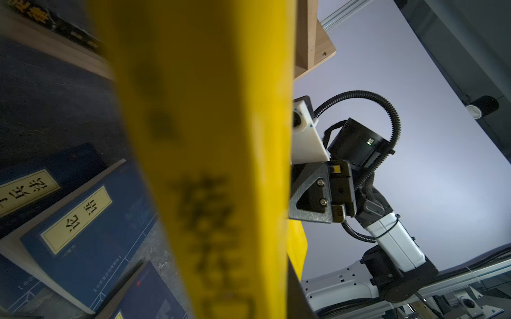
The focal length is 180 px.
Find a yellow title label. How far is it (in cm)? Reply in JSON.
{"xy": [57, 236], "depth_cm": 21.3}
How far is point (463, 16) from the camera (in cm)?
157.6
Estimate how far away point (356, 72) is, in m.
0.768
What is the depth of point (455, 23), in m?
1.593
